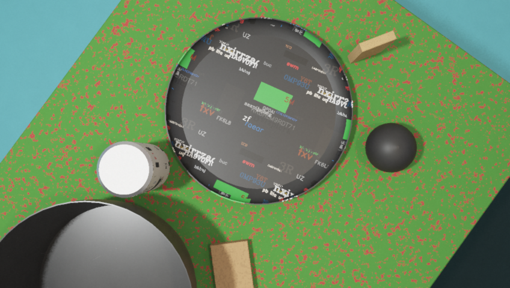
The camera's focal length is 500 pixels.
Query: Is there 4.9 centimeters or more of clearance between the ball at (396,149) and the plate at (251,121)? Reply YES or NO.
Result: NO.
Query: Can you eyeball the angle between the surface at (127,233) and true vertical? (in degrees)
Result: 90
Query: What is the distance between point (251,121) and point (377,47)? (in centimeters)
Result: 19.5
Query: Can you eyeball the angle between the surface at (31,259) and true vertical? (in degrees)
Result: 11
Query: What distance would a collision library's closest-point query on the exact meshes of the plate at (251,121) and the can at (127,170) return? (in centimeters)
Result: 1.4
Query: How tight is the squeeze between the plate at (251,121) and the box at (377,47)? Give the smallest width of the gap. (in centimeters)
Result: 1.8
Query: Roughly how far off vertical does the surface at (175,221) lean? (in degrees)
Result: 90
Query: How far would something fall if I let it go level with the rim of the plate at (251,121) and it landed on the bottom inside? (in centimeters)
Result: 1.9
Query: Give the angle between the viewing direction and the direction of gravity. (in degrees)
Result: 1
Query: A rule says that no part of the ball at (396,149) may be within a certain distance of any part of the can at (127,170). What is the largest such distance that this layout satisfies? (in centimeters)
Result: 26.8
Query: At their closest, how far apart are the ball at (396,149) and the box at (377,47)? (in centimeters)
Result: 9.5
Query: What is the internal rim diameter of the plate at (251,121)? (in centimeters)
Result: 25.3
